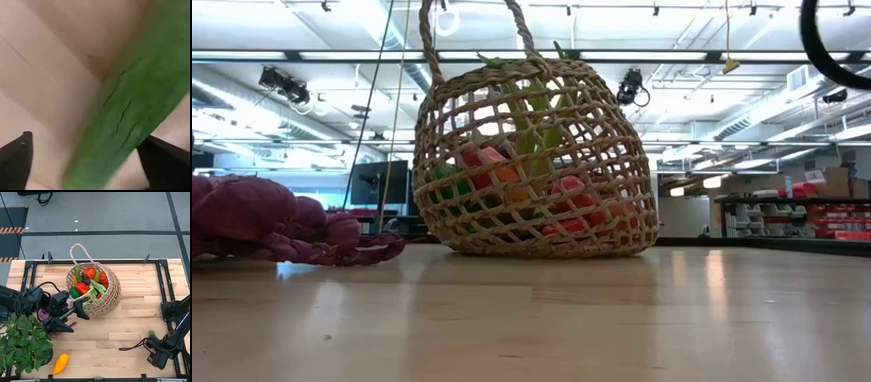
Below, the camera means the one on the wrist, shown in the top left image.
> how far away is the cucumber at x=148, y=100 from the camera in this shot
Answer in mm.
88mm
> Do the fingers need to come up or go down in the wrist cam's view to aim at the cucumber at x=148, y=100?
up
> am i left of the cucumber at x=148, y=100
yes
